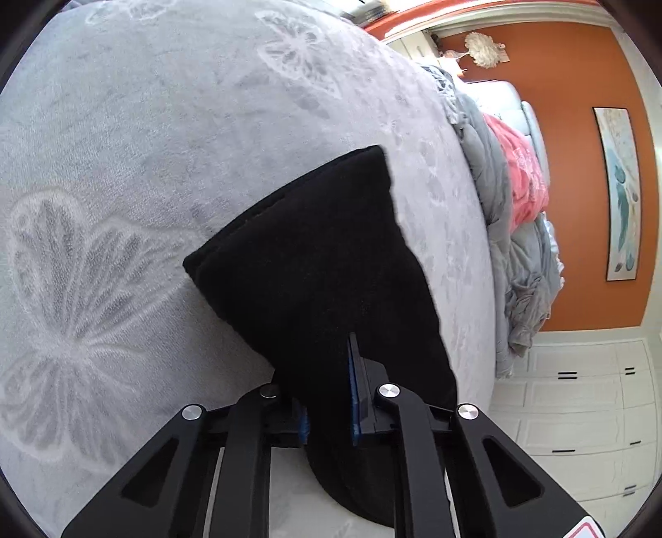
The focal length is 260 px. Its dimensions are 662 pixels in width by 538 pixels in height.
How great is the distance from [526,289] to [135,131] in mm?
1647

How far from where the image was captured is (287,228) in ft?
0.402

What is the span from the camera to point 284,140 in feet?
0.466

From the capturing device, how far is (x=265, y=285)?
109mm

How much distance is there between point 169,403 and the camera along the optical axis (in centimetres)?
8.7

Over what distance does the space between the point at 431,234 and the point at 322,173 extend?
0.770 feet

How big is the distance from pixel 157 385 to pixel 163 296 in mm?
39

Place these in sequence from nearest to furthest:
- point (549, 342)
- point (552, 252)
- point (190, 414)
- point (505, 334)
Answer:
point (190, 414), point (505, 334), point (552, 252), point (549, 342)

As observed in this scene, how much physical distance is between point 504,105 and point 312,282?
175.1cm

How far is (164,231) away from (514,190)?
1.227 m

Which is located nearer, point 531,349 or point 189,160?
point 189,160

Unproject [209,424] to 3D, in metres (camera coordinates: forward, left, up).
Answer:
(0.067, 0.040, -0.048)

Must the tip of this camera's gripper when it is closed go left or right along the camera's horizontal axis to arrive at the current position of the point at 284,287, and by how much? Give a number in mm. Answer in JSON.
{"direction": "left", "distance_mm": 22}

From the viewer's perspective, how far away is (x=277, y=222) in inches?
4.68

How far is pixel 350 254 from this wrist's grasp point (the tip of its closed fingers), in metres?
0.058

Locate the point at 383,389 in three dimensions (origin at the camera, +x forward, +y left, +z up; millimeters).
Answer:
(80, -17, -38)

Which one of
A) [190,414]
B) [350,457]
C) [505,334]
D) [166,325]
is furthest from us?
[505,334]

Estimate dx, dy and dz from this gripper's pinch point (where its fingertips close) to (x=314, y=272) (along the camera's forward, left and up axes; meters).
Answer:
(0.001, 0.009, 0.037)

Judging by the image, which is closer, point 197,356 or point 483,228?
point 197,356

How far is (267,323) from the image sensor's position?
0.109 metres

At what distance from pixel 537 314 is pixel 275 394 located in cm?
162.6

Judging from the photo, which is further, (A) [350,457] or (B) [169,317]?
(A) [350,457]

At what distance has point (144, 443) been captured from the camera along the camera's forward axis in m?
0.073

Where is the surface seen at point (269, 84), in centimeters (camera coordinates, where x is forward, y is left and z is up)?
(13.0, 4.2, 12.8)

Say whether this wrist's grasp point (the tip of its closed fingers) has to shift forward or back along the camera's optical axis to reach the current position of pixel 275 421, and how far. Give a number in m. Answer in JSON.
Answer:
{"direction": "back", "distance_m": 0.058}

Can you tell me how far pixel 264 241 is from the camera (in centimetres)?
11.2

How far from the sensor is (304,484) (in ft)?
0.467
